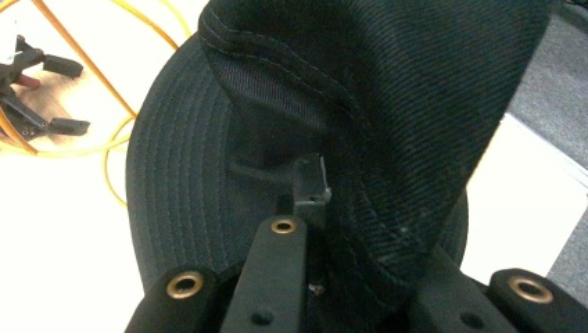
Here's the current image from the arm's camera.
more remote of the surface at (85, 157) and the surface at (580, 158): surface at (580, 158)
depth reading for the surface at (110, 120) (centimetres): 40.5
closer to viewer the surface at (111, 33) vs the surface at (578, 132): surface at (111, 33)
Euclidean the surface at (85, 157)–the surface at (110, 120) (centimetres): 5.8
viewer distance to the surface at (583, 96) (centimetres): 114.6
depth at the surface at (119, 58) (centimetres): 45.0
